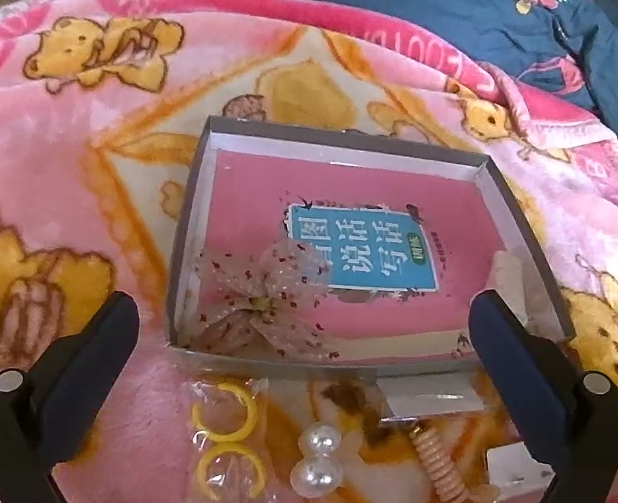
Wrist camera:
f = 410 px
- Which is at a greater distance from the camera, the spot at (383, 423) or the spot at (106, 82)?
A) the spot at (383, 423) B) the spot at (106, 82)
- B) the spot at (106, 82)
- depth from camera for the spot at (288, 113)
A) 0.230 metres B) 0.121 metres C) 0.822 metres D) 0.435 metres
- D) 0.435 metres
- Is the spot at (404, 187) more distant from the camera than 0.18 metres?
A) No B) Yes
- B) Yes
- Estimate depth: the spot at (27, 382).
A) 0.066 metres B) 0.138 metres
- A) 0.066 metres
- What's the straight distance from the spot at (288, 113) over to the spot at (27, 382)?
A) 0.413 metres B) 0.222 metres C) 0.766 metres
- A) 0.413 metres
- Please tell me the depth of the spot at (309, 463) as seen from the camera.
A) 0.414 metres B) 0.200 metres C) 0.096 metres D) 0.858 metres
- B) 0.200 metres
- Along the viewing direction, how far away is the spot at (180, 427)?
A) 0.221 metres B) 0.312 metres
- A) 0.221 metres
